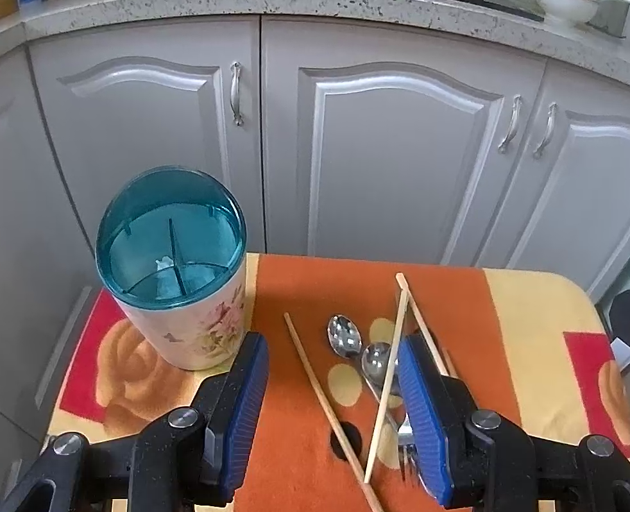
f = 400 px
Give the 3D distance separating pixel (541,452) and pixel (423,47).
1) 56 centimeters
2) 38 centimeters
1)

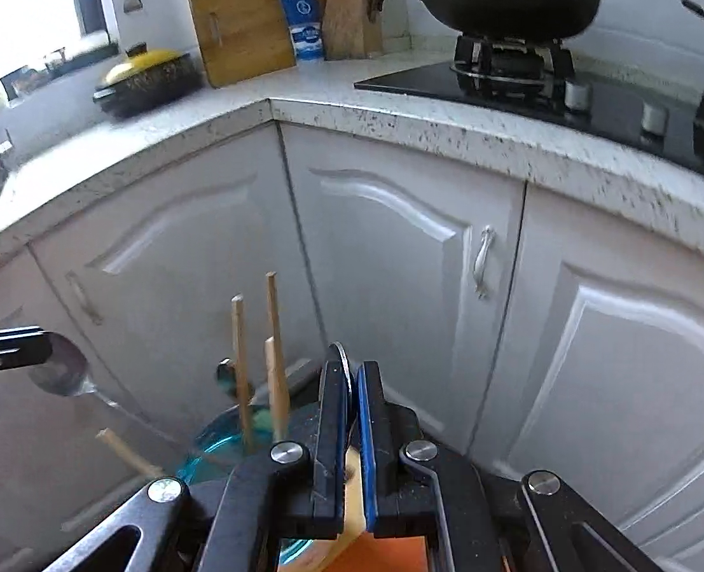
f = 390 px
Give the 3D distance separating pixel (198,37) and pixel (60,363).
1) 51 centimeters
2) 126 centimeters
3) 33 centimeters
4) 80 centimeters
4)

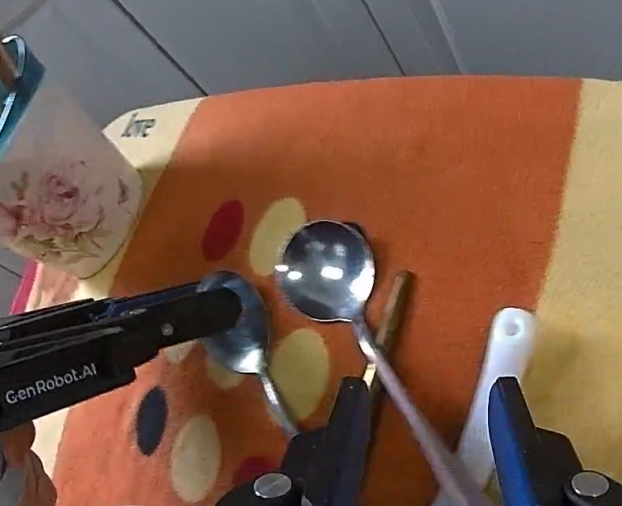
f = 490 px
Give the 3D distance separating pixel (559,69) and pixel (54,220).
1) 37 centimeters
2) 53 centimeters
2)

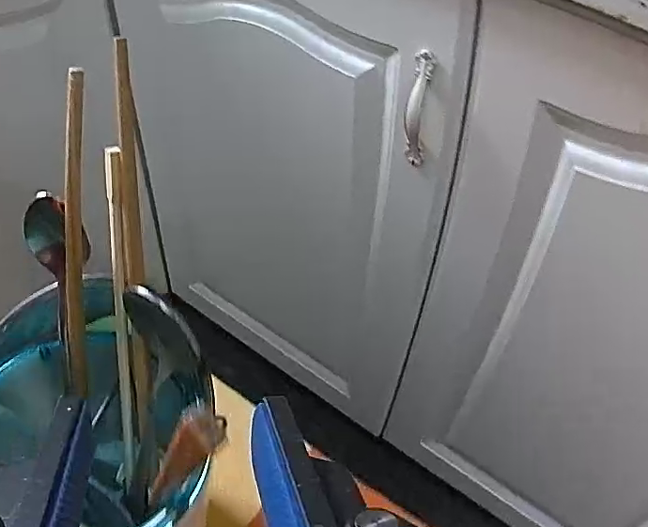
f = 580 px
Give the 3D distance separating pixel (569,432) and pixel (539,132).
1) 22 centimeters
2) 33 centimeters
2)

